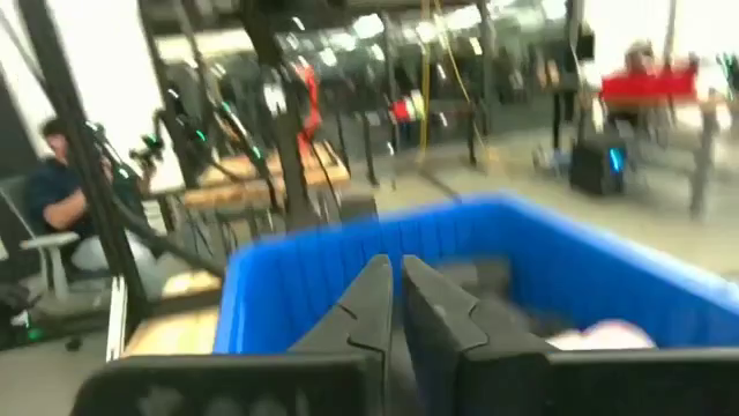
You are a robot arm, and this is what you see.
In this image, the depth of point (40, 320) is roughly 0.80m.
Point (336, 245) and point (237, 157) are 1.96m apart.
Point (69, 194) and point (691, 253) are 3.87m apart.
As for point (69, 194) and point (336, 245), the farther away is point (69, 194).
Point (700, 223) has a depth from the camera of 2.73m.
